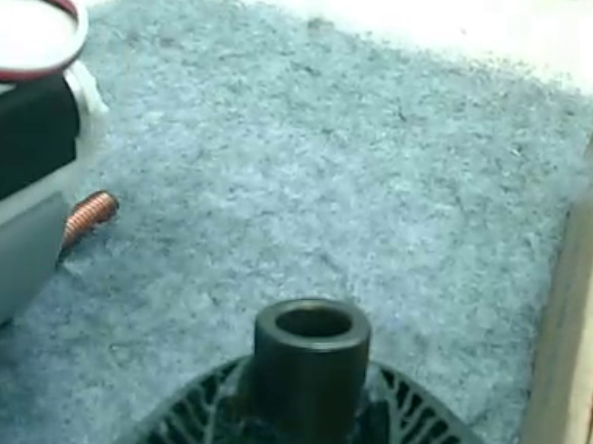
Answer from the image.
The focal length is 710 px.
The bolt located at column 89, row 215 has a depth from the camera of 23.0 centimetres.
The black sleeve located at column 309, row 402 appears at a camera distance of 10.9 centimetres.
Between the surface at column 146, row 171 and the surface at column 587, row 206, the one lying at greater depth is the surface at column 146, row 171.
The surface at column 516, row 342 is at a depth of 21.1 centimetres.
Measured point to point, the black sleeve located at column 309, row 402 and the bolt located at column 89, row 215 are 14.1 centimetres apart.
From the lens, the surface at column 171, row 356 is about 20.7 centimetres away.
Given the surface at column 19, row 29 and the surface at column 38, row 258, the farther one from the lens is the surface at column 38, row 258.
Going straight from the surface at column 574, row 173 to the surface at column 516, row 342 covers 7.9 centimetres.
